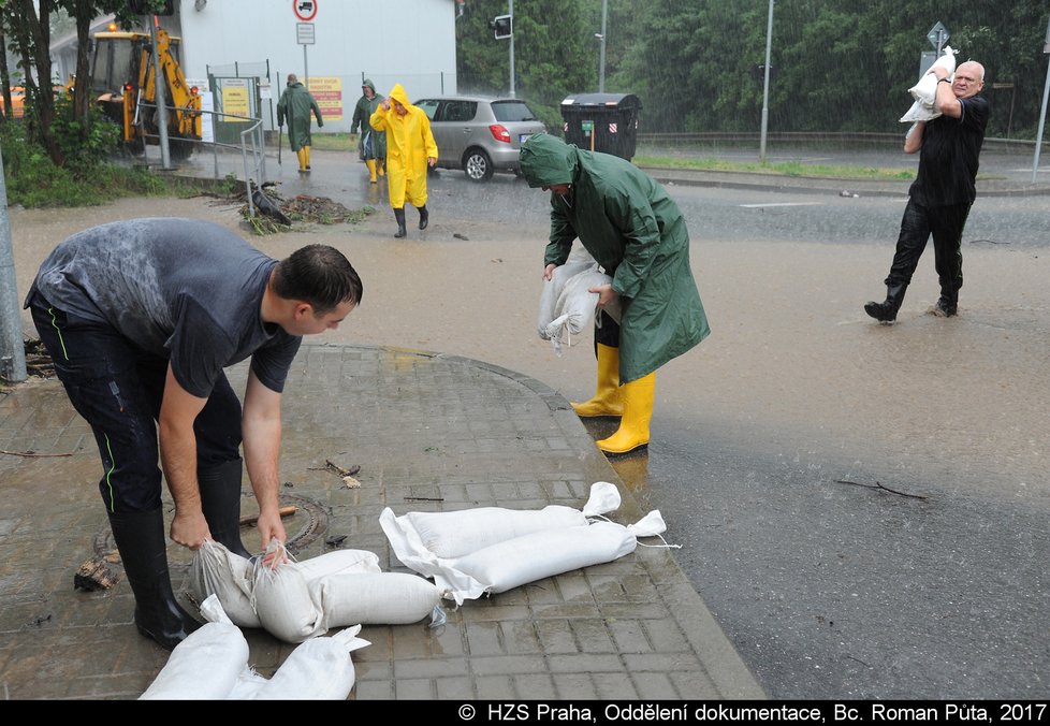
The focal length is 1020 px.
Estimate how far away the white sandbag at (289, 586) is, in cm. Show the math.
Edge pixels: (266, 545), (305, 640)
Physical span ≈ 32.0 cm
Span in the image = sqrt((305 - 266)^2 + (640 - 545)^2) = 103 px
Depth = focal length * physical span / span in the image = 1020 * 32.0 / 103 = 316.9 cm
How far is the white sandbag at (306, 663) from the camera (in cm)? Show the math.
Edge pixels: (243, 681), (370, 645)
Physical span ≈ 37.5 cm
Span in the image = sqrt((370 - 243)^2 + (681 - 645)^2) = 132 px
Depth = focal length * physical span / span in the image = 1020 * 37.5 / 132 = 289.8 cm
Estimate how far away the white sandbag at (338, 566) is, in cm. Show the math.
Edge pixels: (296, 568), (378, 557)
Physical span ≈ 28.8 cm
Span in the image = sqrt((378 - 296)^2 + (568 - 557)^2) = 83 px
Depth = focal length * physical span / span in the image = 1020 * 28.8 / 83 = 353.9 cm
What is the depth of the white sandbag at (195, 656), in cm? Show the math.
Edge pixels: (214, 596), (145, 700)
Physical span ≈ 34.6 cm
Span in the image = sqrt((214 - 145)^2 + (700 - 596)^2) = 125 px
Depth = focal length * physical span / span in the image = 1020 * 34.6 / 125 = 282.3 cm
